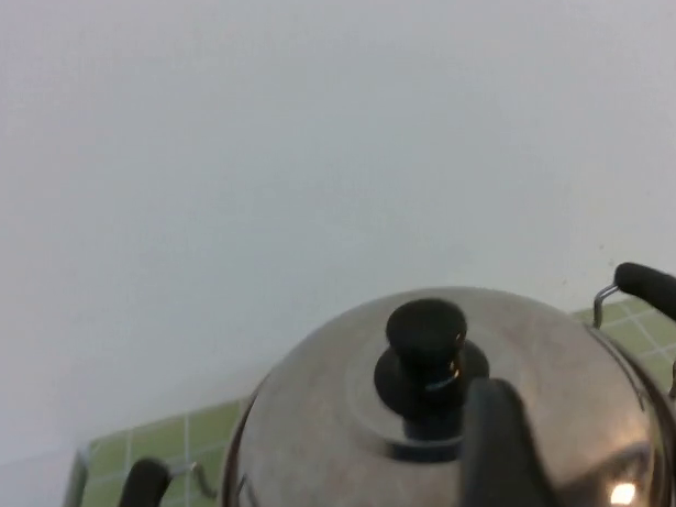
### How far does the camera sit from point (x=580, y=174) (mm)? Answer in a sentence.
In camera coordinates, point (x=580, y=174) has a depth of 556 mm.

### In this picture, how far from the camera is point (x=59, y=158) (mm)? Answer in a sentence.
From the viewpoint of this photo, point (x=59, y=158) is 447 mm away.

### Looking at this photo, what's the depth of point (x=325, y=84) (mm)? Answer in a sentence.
The picture puts point (x=325, y=84) at a depth of 470 mm.

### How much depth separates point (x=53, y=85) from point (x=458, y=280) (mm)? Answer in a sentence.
The range offset of point (x=458, y=280) beyond point (x=53, y=85) is 161 mm.

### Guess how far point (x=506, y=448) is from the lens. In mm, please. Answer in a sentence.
Point (x=506, y=448) sits 86 mm from the camera.

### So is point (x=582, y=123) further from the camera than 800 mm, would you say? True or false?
False.

